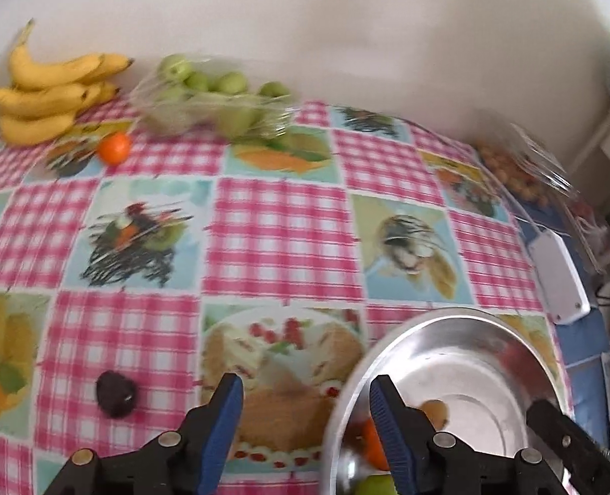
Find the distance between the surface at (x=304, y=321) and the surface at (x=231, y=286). 2.3 inches.
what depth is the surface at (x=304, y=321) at 8.4 inches.
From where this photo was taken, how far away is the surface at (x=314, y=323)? 8.4 inches.
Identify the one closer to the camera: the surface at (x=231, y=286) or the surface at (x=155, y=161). The surface at (x=231, y=286).
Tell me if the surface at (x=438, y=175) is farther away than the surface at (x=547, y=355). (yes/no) Yes.
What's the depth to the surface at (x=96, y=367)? 6.3 inches.
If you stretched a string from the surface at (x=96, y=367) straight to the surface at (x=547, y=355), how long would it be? 16.5 inches.
